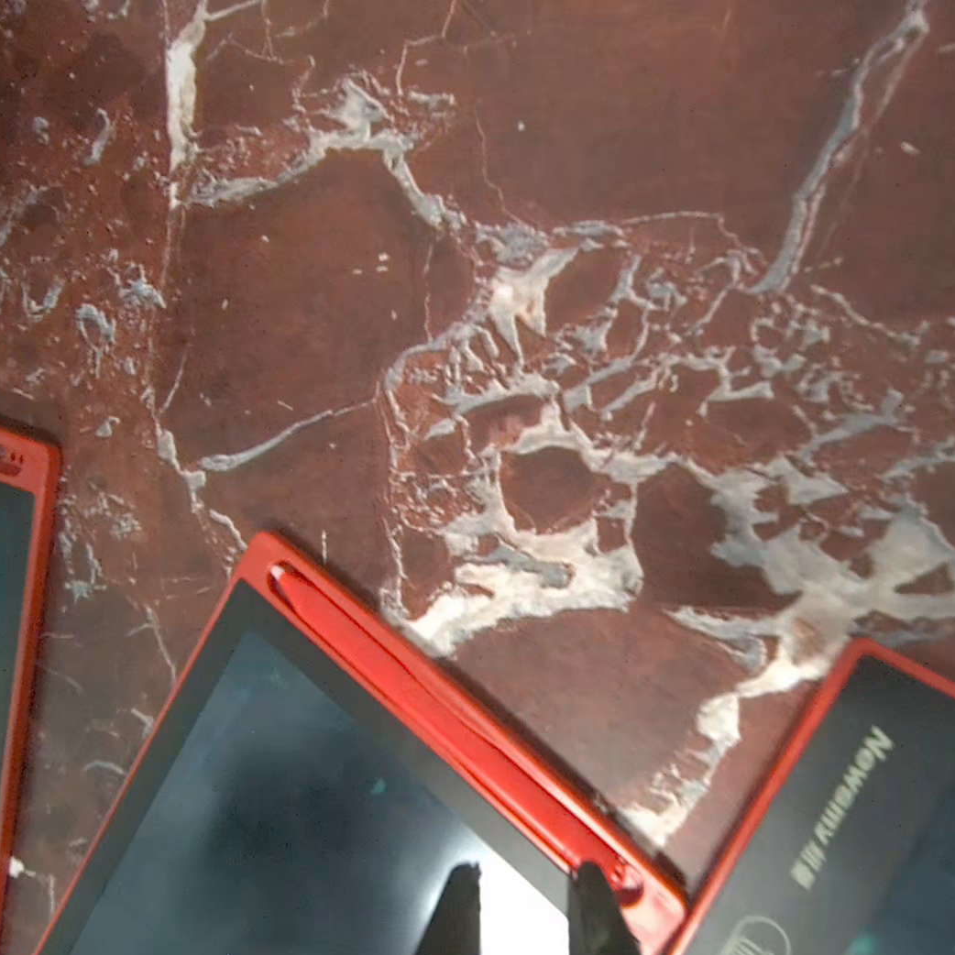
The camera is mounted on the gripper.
lens-to-docked stylus at (446, 725) distance: 16.1 cm
side offset from the fingertips to the docked stylus at (446, 725): 2.0 cm to the left
